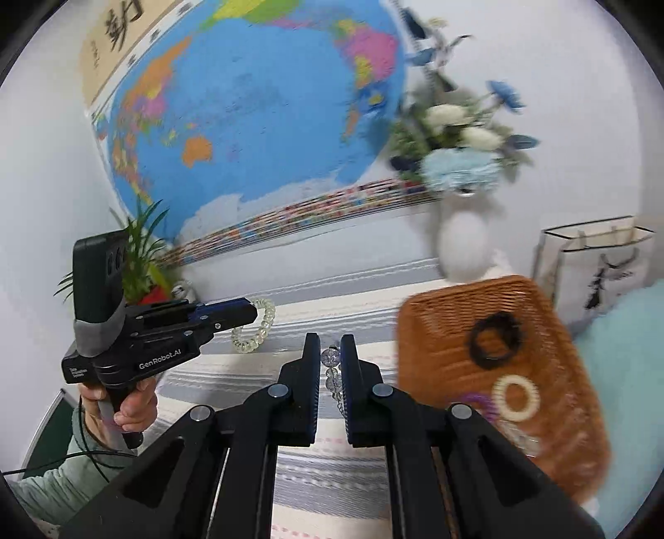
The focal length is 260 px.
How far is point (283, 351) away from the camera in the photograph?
42.4 centimetres

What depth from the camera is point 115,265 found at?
140mm

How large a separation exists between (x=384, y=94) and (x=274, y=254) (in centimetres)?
40.6

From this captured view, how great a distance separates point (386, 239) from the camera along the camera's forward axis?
1.611 feet

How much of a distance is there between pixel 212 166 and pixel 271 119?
17.2cm

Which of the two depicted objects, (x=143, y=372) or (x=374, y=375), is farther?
(x=143, y=372)

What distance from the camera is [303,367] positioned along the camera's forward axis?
9.5cm

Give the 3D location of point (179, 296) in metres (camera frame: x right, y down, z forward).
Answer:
(-0.454, 0.061, 0.667)

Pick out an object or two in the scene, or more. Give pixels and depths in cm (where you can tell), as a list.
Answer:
- purple coil (477,404)
- cream ring (515,399)
- white paper bag (594,257)
- white vase (463,245): 34.4 cm
- black hair tie (494,337)
- basket (448,307): 30.9 cm

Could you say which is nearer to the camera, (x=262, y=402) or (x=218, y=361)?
(x=262, y=402)

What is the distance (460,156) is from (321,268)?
1.220 ft

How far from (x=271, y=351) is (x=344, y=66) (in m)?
0.515

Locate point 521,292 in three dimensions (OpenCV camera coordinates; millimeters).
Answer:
(250, 22, 265)

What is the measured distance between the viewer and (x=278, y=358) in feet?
1.348

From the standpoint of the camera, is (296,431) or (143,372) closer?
(296,431)

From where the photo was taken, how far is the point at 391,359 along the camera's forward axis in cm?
33.3

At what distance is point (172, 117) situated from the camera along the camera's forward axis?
41.1 cm

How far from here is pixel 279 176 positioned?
464 millimetres
